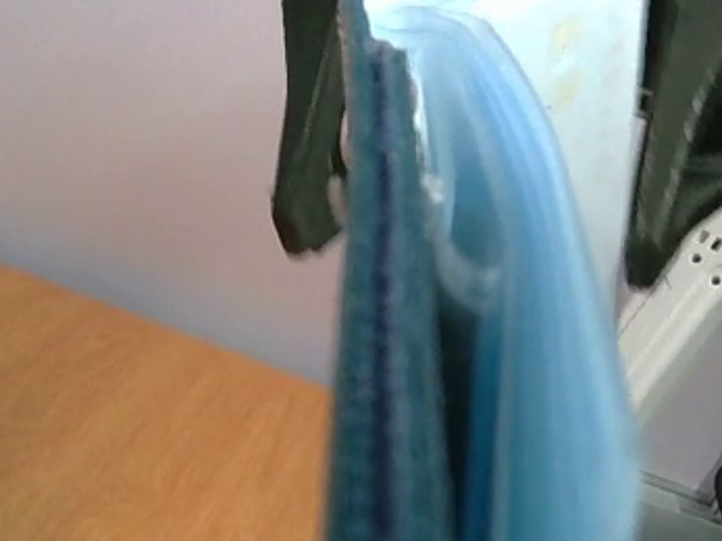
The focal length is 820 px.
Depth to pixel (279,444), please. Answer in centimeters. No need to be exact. 69 cm or so.
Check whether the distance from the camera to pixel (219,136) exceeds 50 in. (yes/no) no
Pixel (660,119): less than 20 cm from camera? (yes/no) yes
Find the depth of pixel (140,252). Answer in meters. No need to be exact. It's about 0.83 m away.
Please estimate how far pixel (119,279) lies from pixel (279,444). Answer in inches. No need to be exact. roughly 10 in
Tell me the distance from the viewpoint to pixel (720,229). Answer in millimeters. About 470 mm from the camera.
